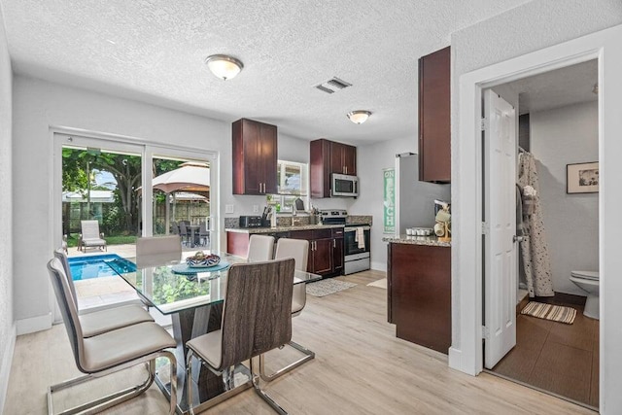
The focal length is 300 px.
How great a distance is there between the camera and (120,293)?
353cm

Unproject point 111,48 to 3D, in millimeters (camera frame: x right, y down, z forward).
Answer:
(-1576, -1258, 2348)

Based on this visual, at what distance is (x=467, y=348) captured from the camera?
2.08 meters

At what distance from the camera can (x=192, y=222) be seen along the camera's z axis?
13.6 feet

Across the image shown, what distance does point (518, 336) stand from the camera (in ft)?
8.82

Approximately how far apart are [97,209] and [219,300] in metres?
2.73

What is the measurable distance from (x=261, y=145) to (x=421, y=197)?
242 centimetres

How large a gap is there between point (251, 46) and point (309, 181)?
135 inches

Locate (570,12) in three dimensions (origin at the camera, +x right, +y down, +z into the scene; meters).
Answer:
(1.47, -1.10, 1.68)

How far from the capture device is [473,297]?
81.0 inches

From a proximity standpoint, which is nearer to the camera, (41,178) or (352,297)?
(41,178)

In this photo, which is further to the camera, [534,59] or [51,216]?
[51,216]

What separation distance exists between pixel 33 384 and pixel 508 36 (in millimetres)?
3902

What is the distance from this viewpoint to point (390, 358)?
233 cm

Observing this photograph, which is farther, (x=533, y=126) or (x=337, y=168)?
(x=337, y=168)

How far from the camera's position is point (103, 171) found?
11.3 feet

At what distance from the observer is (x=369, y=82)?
3.03m

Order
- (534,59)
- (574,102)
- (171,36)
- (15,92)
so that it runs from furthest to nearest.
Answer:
(574,102) > (15,92) > (171,36) > (534,59)

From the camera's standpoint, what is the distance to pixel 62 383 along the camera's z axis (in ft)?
6.57

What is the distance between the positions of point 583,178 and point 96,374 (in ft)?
16.4

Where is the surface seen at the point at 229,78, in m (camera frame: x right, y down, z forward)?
(-0.72, -1.15, 2.65)

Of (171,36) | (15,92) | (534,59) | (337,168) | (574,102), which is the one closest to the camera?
(534,59)

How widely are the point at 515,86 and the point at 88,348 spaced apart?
4.07 m
